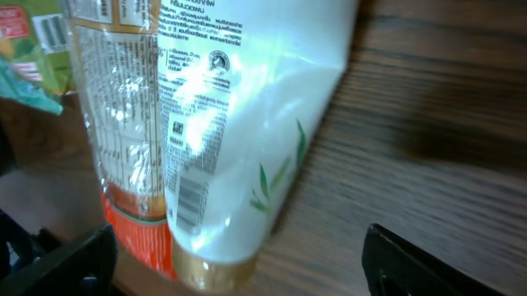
Q: How do I get my jaws over to the long packet at [256, 28]? Need all three directions. Answer in a sentence.
A: My fingers reach the long packet at [256, 28] once I move 0.005 m to the right, 0.064 m up and 0.016 m forward.
